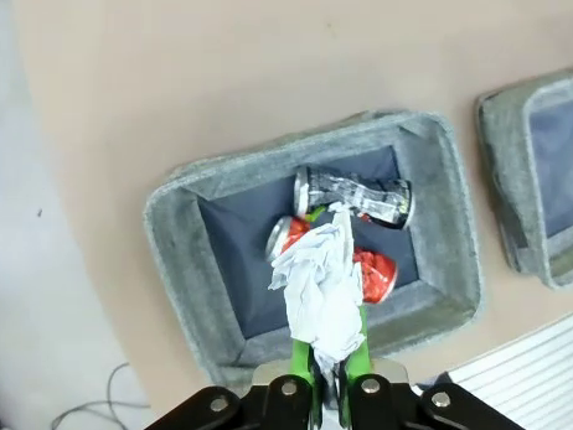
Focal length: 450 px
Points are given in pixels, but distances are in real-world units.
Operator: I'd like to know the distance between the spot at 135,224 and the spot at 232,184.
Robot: Around 112 mm.
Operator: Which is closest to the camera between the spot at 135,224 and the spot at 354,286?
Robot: I'd say the spot at 354,286.
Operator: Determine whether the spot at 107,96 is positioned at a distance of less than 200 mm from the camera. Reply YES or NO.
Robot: NO
